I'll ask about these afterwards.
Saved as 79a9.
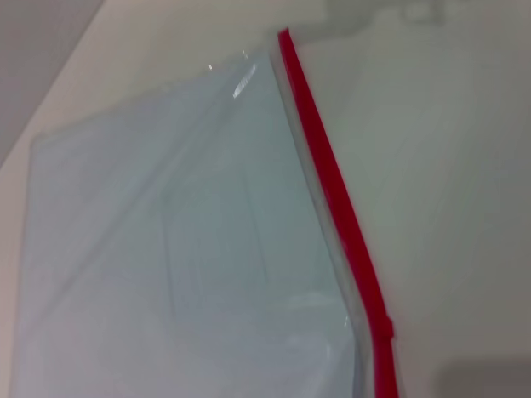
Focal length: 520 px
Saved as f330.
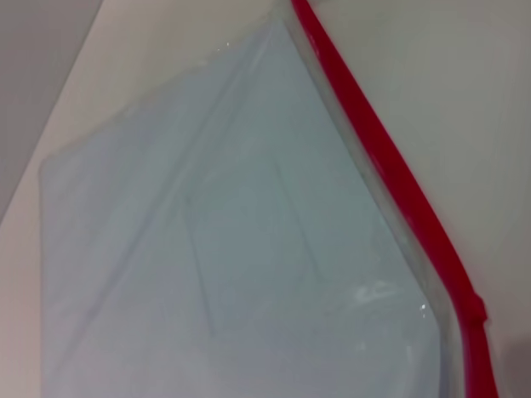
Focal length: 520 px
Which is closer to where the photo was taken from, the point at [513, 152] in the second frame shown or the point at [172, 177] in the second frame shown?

the point at [513, 152] in the second frame shown

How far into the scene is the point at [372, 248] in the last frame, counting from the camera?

229 millimeters

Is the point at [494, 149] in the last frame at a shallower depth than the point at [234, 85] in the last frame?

yes

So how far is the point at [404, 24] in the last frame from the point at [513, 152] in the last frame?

104 millimeters

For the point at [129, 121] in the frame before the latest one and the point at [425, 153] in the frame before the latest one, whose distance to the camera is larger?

the point at [129, 121] in the frame before the latest one

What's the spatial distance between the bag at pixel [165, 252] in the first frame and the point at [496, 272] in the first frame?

190 millimeters

